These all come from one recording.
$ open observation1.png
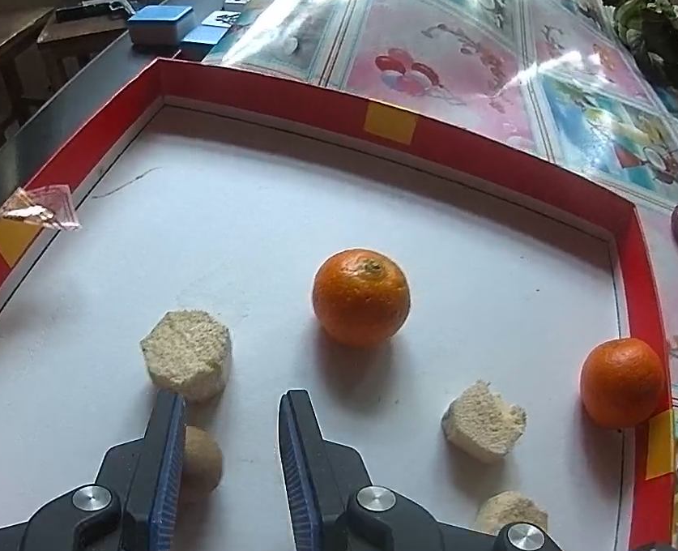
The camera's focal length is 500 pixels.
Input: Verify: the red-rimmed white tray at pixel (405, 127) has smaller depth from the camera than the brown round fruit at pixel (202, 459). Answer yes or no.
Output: no
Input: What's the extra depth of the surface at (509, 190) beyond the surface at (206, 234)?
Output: It's 0.044 m deeper.
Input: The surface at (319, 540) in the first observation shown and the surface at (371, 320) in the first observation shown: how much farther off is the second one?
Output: I'd say 0.084 m.
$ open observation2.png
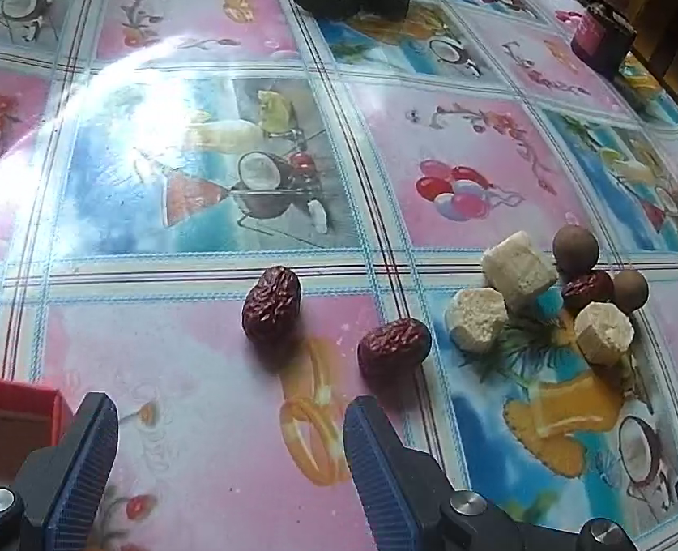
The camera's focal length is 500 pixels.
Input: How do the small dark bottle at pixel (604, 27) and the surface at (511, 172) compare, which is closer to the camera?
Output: It looks like the surface at (511, 172) is nearer.
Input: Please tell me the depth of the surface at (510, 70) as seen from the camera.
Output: Looks like 0.354 m.
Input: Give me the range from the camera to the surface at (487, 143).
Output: Depth: 0.281 m.
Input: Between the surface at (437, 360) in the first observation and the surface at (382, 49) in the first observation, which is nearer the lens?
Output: the surface at (437, 360) in the first observation
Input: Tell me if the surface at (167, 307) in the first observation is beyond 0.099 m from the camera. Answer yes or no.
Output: yes
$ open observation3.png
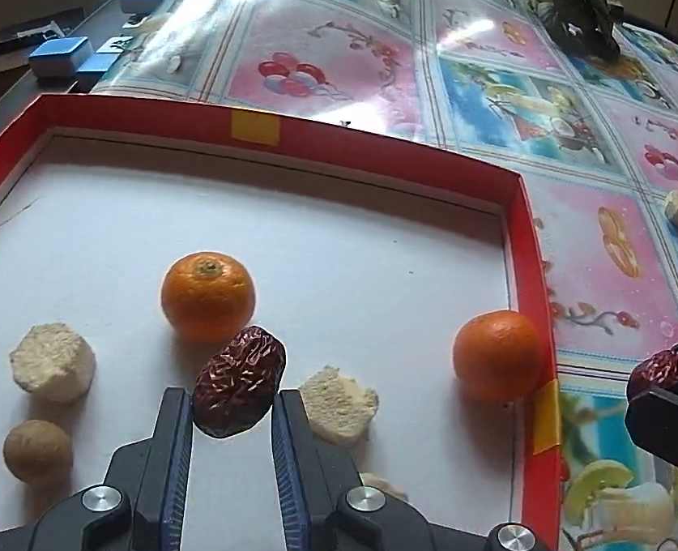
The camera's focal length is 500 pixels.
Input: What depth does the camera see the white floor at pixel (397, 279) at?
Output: It's 0.215 m away.
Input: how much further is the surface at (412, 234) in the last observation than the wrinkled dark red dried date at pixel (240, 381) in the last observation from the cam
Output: Around 0.119 m, I think.
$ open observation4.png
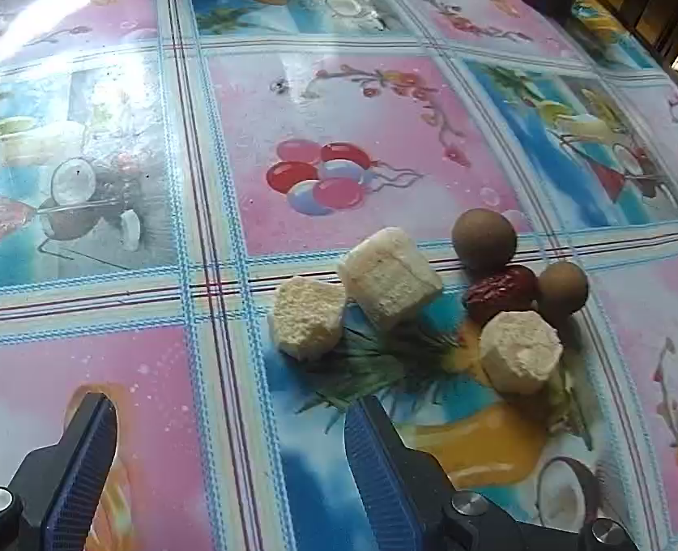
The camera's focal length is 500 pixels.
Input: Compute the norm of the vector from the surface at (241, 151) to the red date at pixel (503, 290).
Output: My estimate is 0.116 m.
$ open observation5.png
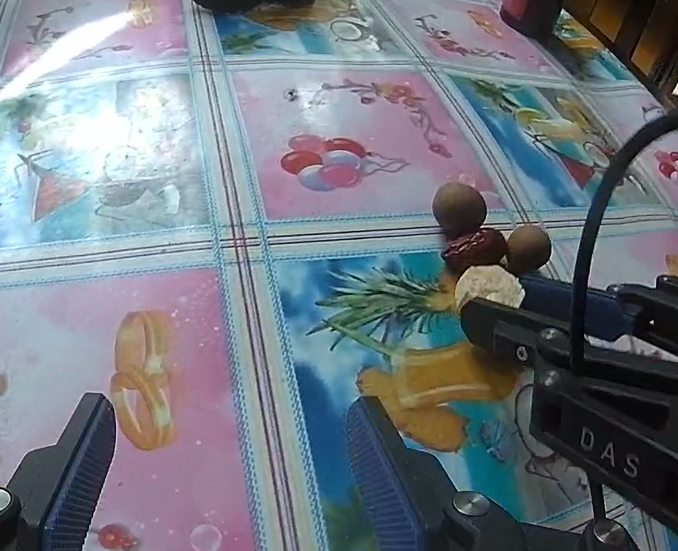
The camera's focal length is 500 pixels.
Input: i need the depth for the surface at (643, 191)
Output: I'd estimate 0.300 m.
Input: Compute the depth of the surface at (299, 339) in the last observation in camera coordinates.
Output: About 0.185 m.
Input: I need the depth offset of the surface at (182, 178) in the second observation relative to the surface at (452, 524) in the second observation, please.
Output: Roughly 0.134 m.
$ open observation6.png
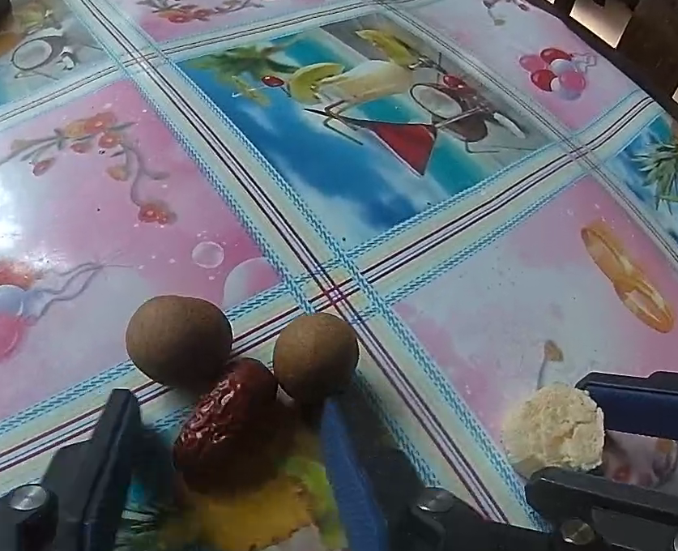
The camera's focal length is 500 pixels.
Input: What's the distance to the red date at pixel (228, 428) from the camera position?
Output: The camera is 0.110 m from the red date at pixel (228, 428).
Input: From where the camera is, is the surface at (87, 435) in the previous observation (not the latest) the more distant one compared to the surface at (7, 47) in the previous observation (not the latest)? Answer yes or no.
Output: no
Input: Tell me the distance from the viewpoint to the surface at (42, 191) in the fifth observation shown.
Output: Estimated at 0.201 m.
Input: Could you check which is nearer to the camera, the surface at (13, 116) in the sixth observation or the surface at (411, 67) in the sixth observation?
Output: That's the surface at (13, 116) in the sixth observation.
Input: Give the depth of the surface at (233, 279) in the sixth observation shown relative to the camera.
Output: 0.146 m or so.
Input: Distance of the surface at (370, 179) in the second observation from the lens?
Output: Maybe 0.237 m.
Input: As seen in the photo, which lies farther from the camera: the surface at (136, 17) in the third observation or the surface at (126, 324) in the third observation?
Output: That's the surface at (136, 17) in the third observation.
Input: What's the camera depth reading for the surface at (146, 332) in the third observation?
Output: That's 0.177 m.
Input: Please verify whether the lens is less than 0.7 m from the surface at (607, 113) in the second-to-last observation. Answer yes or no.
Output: yes
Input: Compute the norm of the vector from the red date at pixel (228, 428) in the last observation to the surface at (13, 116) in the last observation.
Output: My estimate is 0.165 m.
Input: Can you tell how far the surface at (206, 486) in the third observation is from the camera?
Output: About 0.146 m.
